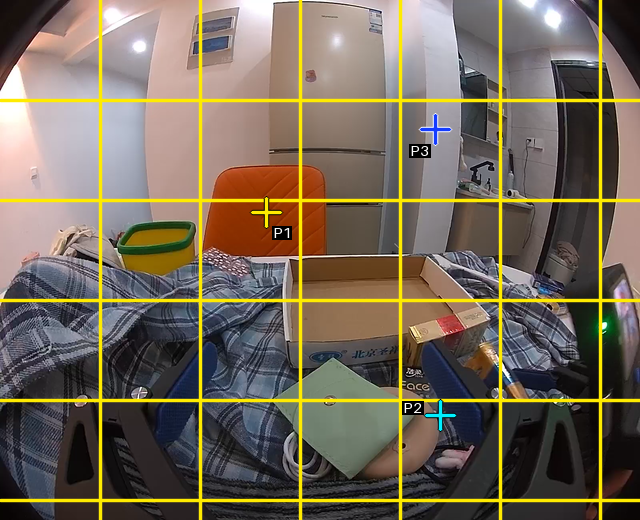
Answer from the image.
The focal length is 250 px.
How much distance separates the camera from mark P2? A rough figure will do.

6 in

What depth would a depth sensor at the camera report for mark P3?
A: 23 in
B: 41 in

B: 41 in

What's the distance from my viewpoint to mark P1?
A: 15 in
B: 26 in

B: 26 in

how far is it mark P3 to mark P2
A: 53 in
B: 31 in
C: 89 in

A: 53 in

